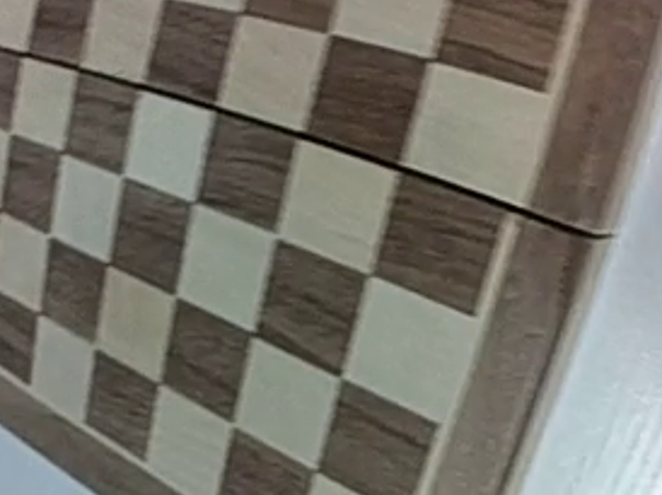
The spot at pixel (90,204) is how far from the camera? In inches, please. 10.6 in
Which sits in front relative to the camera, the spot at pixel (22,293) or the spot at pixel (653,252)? The spot at pixel (653,252)
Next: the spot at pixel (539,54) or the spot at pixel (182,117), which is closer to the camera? The spot at pixel (539,54)
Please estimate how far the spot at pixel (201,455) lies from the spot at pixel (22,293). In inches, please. 3.8 in
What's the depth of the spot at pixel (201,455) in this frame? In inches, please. 9.9 in
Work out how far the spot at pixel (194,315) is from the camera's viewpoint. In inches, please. 9.8 in
